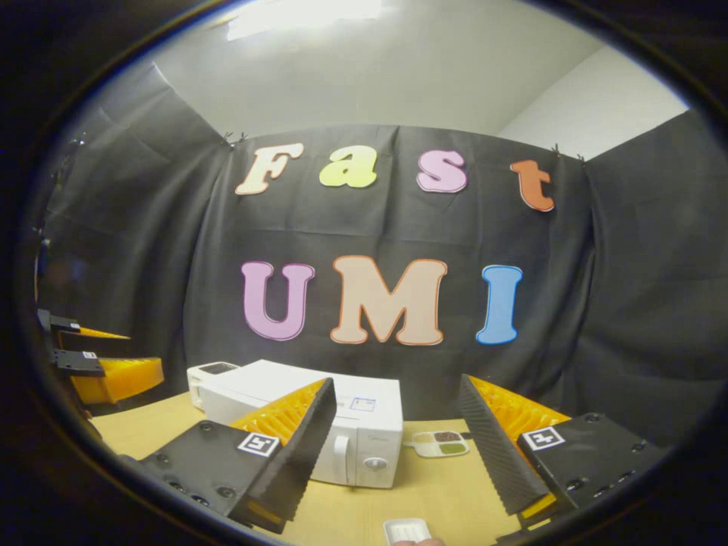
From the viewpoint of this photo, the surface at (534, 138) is 51.2 in away.
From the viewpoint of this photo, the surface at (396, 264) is 31.6 in away.
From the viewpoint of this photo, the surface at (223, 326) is 32.6 in away.
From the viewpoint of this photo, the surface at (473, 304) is 29.9 in away.
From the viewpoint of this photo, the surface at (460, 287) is 30.4 in away.
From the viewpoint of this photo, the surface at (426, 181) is 34.1 in away.
